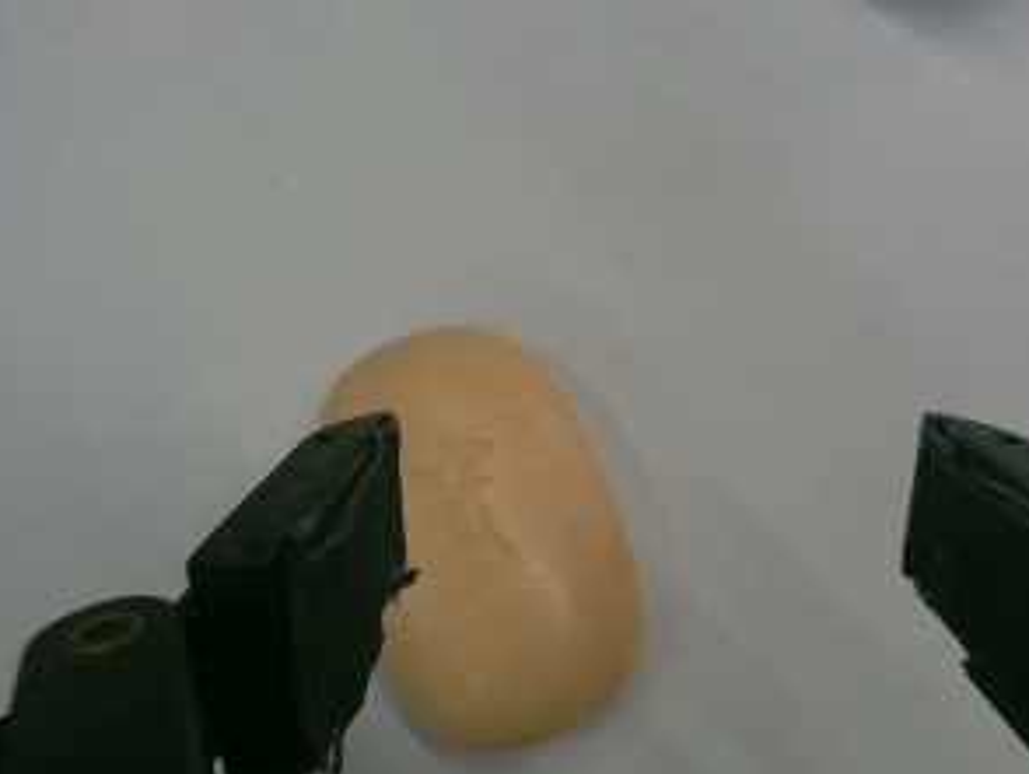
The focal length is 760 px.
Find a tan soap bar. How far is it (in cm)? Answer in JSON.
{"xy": [516, 621], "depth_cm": 14.6}
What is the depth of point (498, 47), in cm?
23.1
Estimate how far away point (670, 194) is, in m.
0.213
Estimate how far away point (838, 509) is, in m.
0.182
